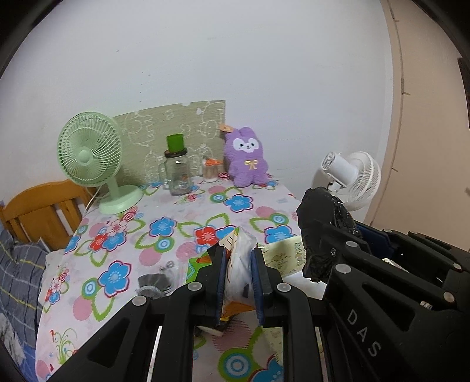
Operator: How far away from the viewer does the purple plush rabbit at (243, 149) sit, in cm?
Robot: 57.6
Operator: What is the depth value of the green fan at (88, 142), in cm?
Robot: 31.2
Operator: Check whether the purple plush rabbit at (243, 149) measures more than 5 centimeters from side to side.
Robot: yep
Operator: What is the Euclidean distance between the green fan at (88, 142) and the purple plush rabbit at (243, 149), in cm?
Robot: 46.9
